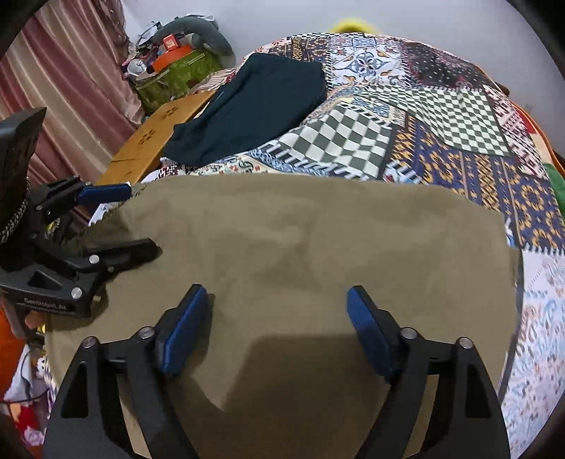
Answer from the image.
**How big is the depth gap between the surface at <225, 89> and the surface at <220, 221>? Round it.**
about 0.24 metres

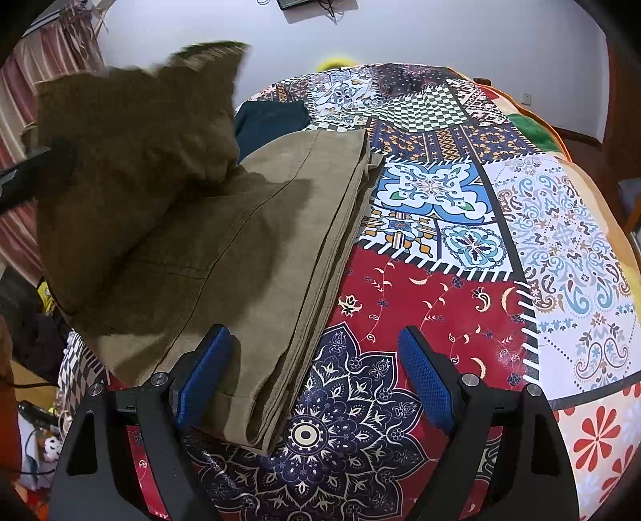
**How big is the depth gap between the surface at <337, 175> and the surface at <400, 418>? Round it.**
about 0.10 metres

